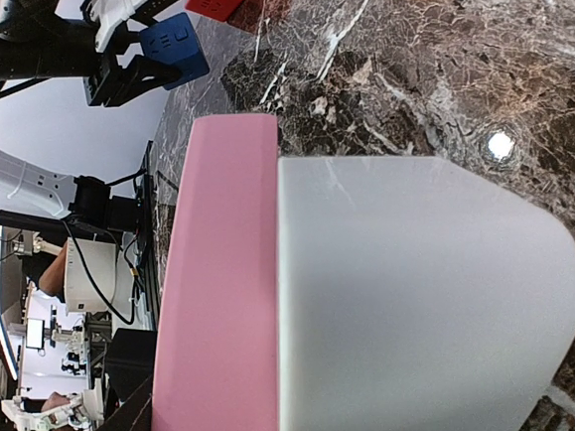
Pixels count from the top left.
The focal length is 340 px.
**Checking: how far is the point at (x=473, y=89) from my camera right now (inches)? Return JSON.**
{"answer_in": 4.2}

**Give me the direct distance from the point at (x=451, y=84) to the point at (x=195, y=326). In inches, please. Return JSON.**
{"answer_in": 4.8}

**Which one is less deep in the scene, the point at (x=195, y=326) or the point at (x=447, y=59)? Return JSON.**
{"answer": "point at (x=195, y=326)"}

